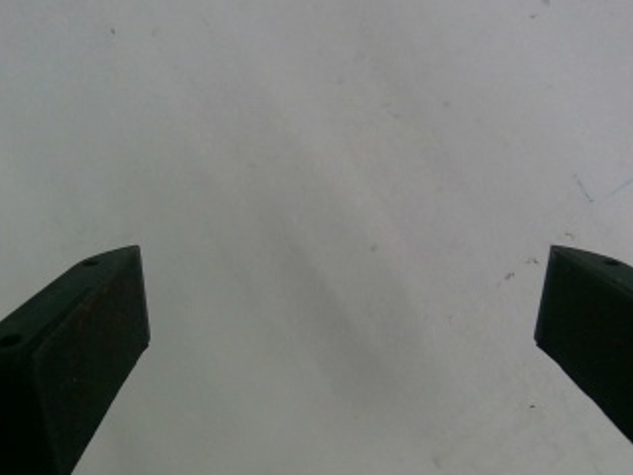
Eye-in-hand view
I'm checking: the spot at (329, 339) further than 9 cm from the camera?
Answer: Yes.
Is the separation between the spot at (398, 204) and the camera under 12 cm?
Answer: No.
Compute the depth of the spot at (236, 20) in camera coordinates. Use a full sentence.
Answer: The spot at (236, 20) appears at a camera distance of 17.0 cm.
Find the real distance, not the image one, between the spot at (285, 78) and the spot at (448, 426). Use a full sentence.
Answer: The Euclidean distance from the spot at (285, 78) to the spot at (448, 426) measures 15.8 cm.
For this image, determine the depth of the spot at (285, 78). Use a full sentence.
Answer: The distance between the camera and the spot at (285, 78) comes out to 17.2 cm.
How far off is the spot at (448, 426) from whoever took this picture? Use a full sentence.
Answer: The spot at (448, 426) appears at a camera distance of 18.0 cm.
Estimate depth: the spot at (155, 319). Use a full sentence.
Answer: Seen from the camera, the spot at (155, 319) lies at a depth of 17.4 cm.
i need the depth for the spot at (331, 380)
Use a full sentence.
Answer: The image puts the spot at (331, 380) at a depth of 17.8 cm.
